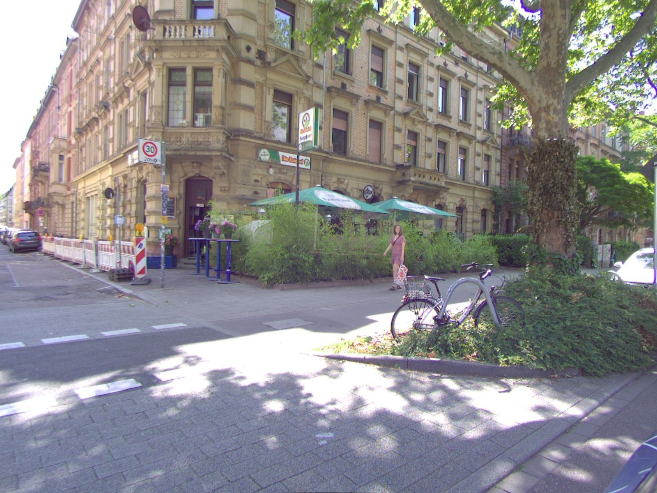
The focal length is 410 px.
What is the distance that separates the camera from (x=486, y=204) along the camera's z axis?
28.6 metres

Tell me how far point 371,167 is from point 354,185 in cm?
149

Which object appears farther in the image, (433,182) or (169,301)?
(433,182)

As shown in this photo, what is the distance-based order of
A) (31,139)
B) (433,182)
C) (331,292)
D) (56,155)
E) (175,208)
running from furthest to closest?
(31,139)
(56,155)
(433,182)
(175,208)
(331,292)

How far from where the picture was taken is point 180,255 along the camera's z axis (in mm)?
16291

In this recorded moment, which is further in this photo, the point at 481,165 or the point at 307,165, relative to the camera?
the point at 481,165

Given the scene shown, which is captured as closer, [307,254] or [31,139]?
[307,254]

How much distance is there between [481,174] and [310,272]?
69.1ft

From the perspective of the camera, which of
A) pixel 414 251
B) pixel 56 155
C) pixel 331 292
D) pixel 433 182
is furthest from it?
pixel 56 155

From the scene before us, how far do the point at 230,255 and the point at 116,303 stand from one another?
3780mm

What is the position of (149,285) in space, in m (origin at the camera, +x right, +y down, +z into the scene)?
(-4.86, 1.01, 11.10)

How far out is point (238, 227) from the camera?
1291 centimetres

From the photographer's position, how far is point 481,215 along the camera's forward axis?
28.3m

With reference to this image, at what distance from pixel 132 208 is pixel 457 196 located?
748 inches

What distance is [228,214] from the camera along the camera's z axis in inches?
611

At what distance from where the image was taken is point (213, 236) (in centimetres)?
1219

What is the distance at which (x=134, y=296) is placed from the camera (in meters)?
9.41

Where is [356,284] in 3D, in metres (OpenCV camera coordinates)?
(0.83, 1.07, 11.87)

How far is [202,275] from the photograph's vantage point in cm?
1315

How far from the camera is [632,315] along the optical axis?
5.67 metres

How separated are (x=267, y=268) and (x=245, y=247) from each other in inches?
58.4

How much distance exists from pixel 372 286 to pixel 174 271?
7.29m

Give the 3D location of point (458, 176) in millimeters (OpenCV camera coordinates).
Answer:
(8350, -4321, 26194)
